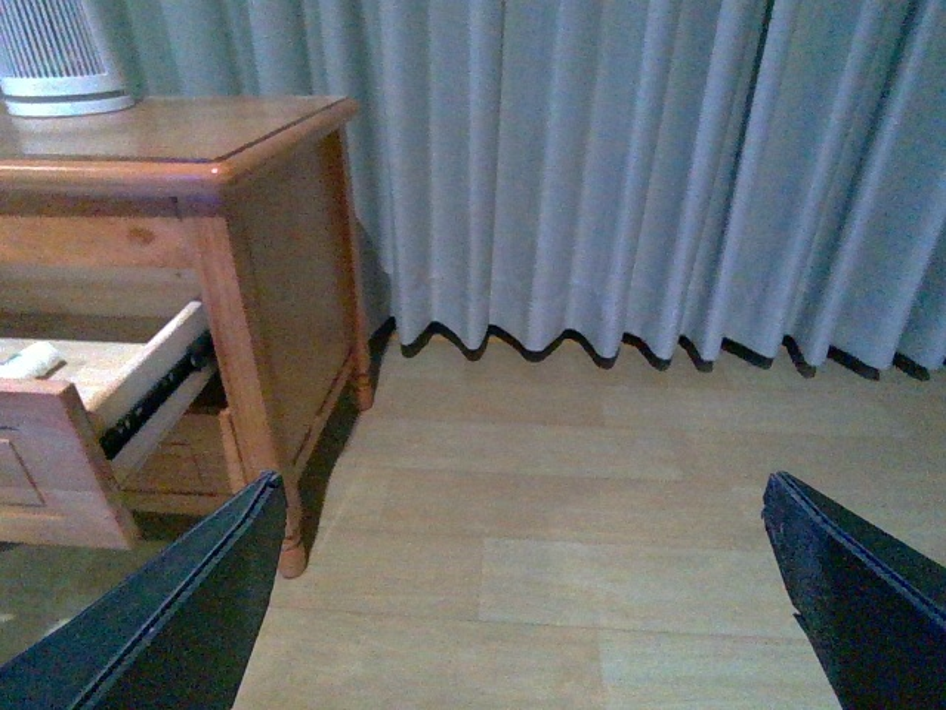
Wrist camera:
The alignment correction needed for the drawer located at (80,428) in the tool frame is 257 millimeters to the left and 151 millimeters down.
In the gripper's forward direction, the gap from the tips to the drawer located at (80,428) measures 221 millimeters.
